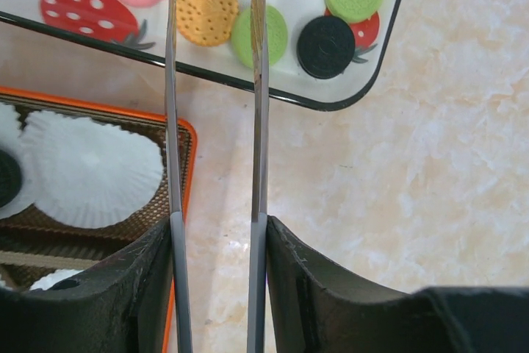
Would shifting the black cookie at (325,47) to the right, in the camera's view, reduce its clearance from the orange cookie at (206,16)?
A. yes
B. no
B
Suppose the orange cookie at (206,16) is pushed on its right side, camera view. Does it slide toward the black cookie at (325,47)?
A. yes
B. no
B
